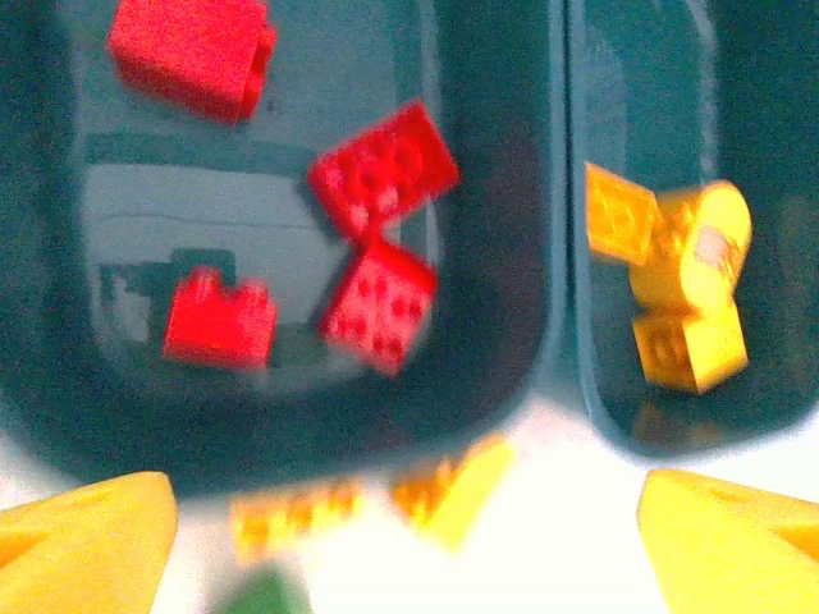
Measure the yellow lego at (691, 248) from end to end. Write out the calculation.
Physical span ≈ 6.5 cm
Edge pixels: (671, 309), (715, 182)
Apparent span = sqrt((715 - 671)^2 + (309 - 182)^2) = 134 px
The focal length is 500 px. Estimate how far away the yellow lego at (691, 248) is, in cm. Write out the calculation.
Distance = focal length * physical span / apparent span = 500 * 6.5 / 134 = 24.3 cm
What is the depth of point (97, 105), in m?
0.166
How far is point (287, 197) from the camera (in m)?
0.193
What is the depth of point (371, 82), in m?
0.203
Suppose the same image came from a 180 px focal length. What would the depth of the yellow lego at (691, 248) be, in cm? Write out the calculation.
Distance = focal length * physical span / apparent span = 180 * 6.5 / 134 = 8.7 cm
